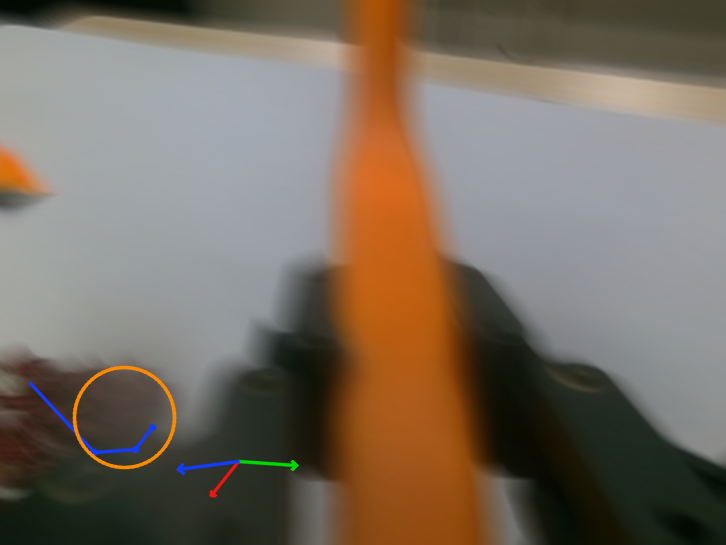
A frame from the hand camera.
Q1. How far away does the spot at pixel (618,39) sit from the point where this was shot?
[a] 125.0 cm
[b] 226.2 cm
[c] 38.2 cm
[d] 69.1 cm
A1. a

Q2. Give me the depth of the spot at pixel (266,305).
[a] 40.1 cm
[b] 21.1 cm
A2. b

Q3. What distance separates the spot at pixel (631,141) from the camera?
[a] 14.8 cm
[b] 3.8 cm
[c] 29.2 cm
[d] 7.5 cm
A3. c

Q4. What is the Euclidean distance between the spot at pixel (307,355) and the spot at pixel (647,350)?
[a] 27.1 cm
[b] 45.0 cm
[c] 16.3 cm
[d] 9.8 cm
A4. c

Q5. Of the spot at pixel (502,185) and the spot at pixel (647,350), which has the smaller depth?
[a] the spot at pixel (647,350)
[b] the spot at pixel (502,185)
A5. a

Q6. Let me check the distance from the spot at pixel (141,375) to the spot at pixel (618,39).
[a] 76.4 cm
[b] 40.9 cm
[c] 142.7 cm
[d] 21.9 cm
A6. c

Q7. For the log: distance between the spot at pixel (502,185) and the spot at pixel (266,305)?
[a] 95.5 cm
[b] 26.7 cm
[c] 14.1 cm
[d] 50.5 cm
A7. c

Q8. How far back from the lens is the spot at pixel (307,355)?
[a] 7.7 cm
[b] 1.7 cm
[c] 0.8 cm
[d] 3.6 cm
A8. a

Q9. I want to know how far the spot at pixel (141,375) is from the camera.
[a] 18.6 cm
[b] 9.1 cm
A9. a

